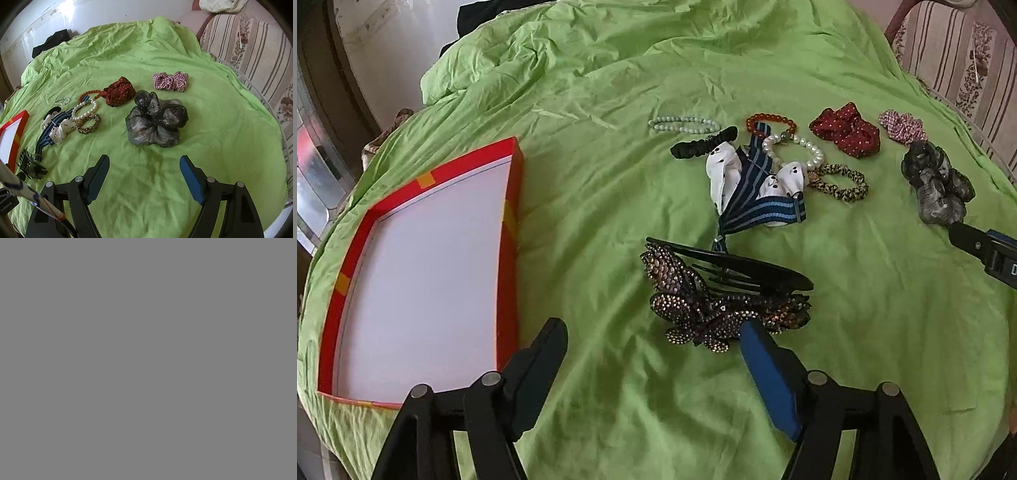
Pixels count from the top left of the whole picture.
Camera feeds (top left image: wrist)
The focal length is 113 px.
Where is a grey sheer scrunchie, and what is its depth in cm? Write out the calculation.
Location: (156, 124)
Endpoints: (128, 113), (178, 129)
Apparent span = √((178 − 128)² + (129 − 113)²) = 52 px
True span ≈ 7.8 cm
Distance from the camera = focal length × true span / apparent span = 113 × 7.8 / 52 = 16.9 cm
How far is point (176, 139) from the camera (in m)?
0.160
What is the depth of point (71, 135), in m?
0.194
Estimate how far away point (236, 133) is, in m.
0.168
